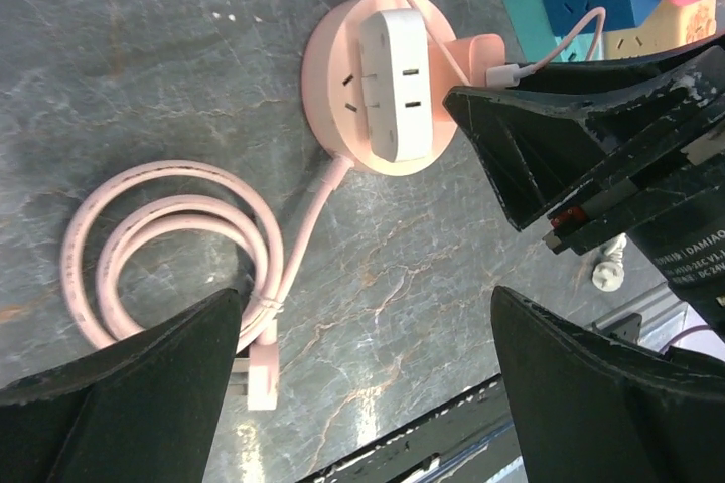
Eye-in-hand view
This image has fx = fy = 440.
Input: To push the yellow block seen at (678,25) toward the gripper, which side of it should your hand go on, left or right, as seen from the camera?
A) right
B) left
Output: A)
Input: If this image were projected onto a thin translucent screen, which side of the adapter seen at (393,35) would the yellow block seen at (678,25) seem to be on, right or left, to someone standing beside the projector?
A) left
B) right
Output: B)
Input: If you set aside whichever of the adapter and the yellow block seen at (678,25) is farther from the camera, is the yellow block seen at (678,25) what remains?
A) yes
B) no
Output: B)
